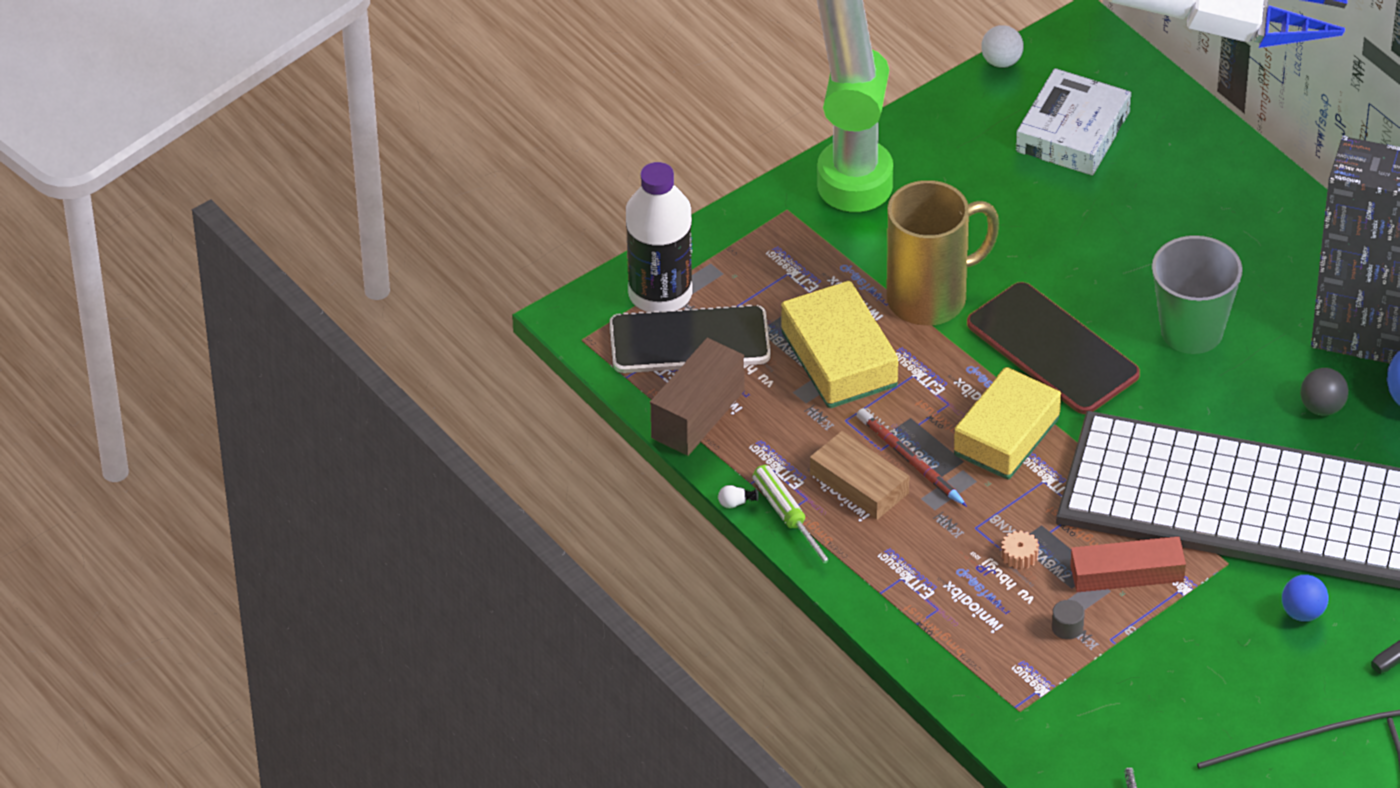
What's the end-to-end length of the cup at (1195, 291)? 0.10 m
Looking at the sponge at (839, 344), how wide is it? 0.08 m
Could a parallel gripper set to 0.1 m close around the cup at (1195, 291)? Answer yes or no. yes
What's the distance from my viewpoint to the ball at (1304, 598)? 4.55 m
